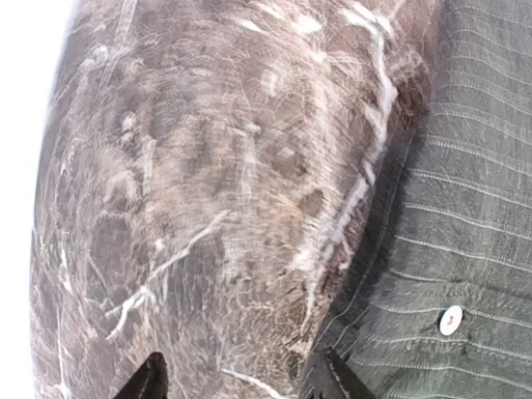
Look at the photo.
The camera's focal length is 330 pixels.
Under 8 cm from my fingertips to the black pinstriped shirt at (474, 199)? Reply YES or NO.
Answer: NO
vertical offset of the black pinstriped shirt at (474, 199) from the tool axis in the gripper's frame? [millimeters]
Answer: The gripper should go 46 mm up.
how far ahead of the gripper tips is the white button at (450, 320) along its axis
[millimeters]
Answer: The white button at (450, 320) is 8 mm ahead.
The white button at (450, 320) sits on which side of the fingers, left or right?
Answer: That's right.
